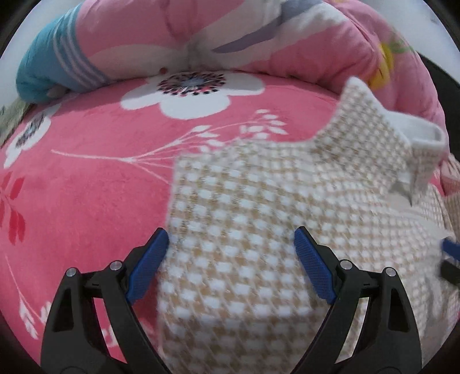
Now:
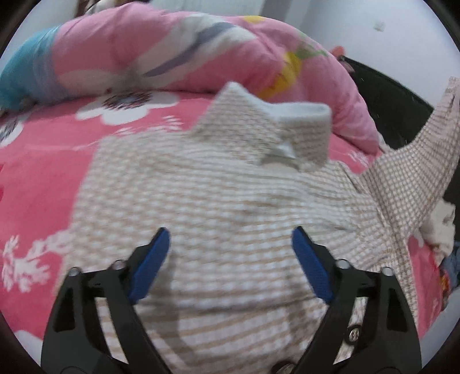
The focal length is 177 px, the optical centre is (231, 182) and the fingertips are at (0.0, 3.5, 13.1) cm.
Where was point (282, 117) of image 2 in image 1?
[414, 142]
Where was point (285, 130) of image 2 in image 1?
[412, 156]
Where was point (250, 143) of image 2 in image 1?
[381, 169]
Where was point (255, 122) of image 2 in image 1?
[385, 141]
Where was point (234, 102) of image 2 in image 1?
[364, 109]
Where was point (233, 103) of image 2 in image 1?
[363, 110]
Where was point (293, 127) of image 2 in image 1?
[420, 154]
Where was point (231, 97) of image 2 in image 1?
[360, 101]
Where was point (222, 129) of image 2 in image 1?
[354, 147]
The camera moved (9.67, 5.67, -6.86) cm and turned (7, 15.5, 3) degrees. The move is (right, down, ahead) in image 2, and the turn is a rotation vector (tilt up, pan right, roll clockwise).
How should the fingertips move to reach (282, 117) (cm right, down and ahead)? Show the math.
Same point in image 1: (414, 142)
Lens distortion: too large to triangulate
Depth ~ 24.6 cm
Right of the camera ~ 7.7 cm
Down from the camera ~ -9.8 cm
Offset = (right, down, depth) - fingertips = (7.7, -9.8, 24.6) - (0.0, 3.5, 13.1) = (7.7, -13.3, 11.5) cm
If I closed now, would that point be between the fingertips? no
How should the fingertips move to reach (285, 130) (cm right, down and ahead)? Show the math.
Same point in image 1: (412, 156)
Lens distortion: too large to triangulate
Depth ~ 25.1 cm
Right of the camera ~ 8.2 cm
Down from the camera ~ -8.0 cm
Offset = (right, down, depth) - fingertips = (8.2, -8.0, 25.1) - (0.0, 3.5, 13.1) = (8.2, -11.5, 12.0) cm
If I closed now, would that point be between the fingertips? no
